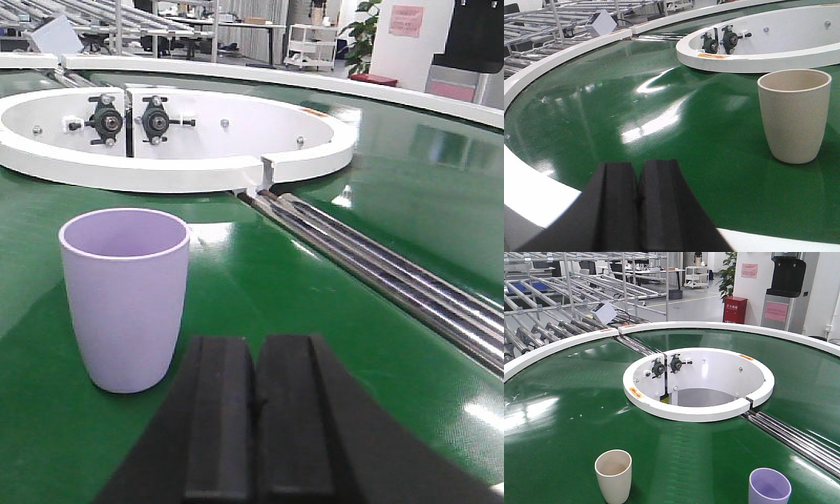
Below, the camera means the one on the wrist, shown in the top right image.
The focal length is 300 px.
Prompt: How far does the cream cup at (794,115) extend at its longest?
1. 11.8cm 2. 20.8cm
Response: 1. 11.8cm

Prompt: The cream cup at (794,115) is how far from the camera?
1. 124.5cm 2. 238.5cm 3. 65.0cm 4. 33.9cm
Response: 4. 33.9cm

